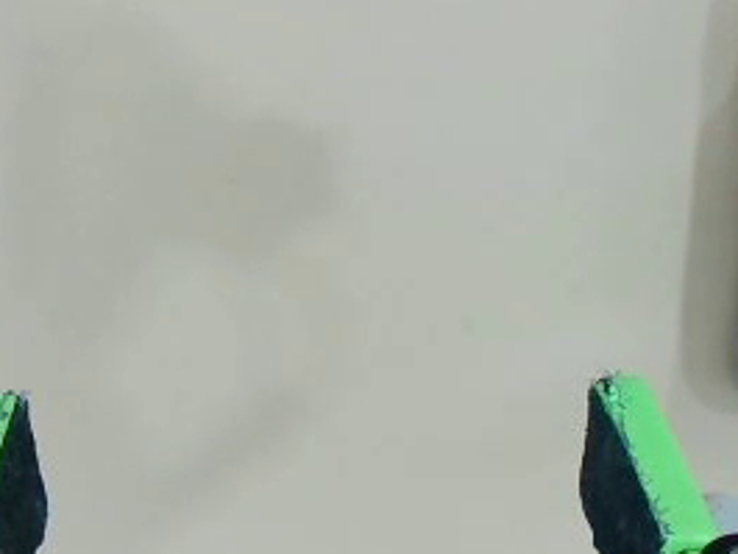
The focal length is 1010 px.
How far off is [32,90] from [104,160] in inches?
1.49

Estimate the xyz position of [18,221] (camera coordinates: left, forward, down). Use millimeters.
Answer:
(133, 369, -19)

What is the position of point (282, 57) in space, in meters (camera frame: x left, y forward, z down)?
(0.031, 0.358, -0.079)

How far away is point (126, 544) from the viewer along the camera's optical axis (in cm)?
40.5

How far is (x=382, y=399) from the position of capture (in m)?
0.39

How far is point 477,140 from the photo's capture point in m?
0.37

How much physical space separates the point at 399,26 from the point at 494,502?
0.19 meters

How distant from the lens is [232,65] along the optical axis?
0.36 m

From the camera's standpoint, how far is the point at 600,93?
14.43 inches

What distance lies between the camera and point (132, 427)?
1.284 ft

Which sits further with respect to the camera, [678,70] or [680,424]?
[680,424]

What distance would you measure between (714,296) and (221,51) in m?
0.21

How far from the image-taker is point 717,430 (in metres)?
0.40

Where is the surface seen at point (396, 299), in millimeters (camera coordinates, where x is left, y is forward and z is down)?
(-10, 383, 9)

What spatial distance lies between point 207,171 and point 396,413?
0.390 feet

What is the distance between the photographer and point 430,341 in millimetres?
388

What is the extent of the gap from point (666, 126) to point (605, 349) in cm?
9.0

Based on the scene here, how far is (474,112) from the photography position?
36.6 centimetres

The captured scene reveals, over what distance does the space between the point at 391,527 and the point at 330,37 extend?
7.75 inches

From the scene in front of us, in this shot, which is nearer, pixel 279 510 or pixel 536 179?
pixel 536 179
